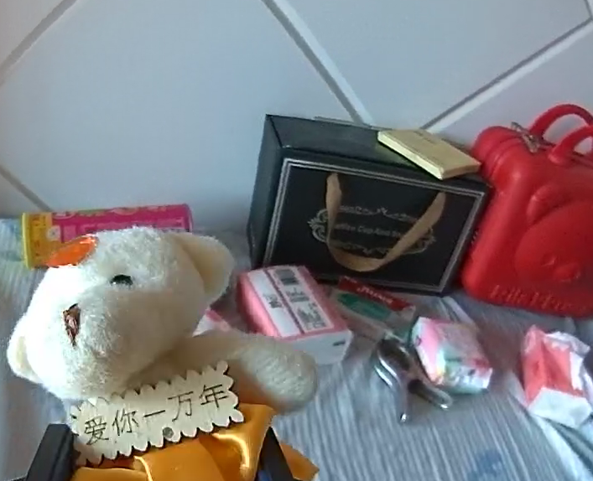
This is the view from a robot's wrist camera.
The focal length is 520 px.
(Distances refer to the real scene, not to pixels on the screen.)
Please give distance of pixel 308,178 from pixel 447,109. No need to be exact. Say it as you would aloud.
two hundred sixty-seven millimetres

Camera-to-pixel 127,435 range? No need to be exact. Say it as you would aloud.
ninety-nine millimetres

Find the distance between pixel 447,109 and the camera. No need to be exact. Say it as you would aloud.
seven hundred seven millimetres

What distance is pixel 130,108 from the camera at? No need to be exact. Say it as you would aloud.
six hundred thirty millimetres

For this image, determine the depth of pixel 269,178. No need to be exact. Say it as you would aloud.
six hundred two millimetres

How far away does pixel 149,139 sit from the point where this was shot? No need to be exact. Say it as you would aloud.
six hundred fifty-nine millimetres

